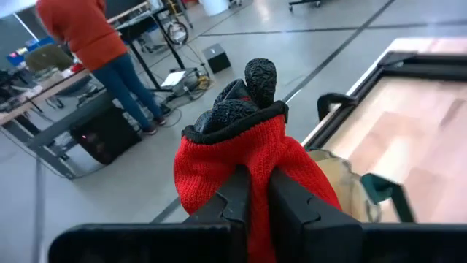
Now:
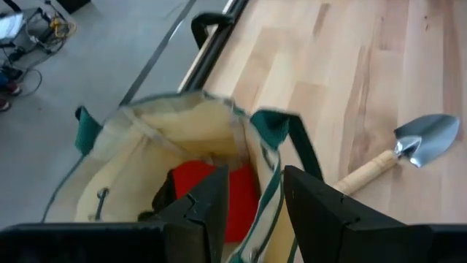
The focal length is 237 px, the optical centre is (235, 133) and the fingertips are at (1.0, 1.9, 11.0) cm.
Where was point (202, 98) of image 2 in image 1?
[326, 156]
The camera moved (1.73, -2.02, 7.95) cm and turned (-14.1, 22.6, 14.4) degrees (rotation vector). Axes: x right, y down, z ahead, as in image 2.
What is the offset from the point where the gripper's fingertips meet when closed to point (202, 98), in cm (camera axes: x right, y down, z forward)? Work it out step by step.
Match in image 1: (326, 156)
Lens distortion: small
Without the rotation = (326, 156) rotated by (14.1, -22.6, -14.4) degrees = (225, 87)
Shift in x = 225 - 202 = 23 px
Pixels from centre = 225 - 235 = -10 px
Depth = (focal length * move right - pixels from centre * move ahead) / shift = (237 * 1.73 - (-10) * 7.95) / 23 = (410.01 - (-79.5)) / 23 = 489.51 / 23 = 21.3 cm
Right of the camera = (x - centre x) * depth / focal length = (202 - 235) * 21.3 / 237 = -3.0 cm
Down from the camera = (y - centre y) * depth / focal length = (98 - 133) * 21.3 / 237 = -3.1 cm
Offset = (right, down, depth) - fingertips = (-3.0, -3.1, 21.3) - (1.0, 1.9, 11.0) = (-4.0, -5.0, 10.3) cm
Between the fingers? no
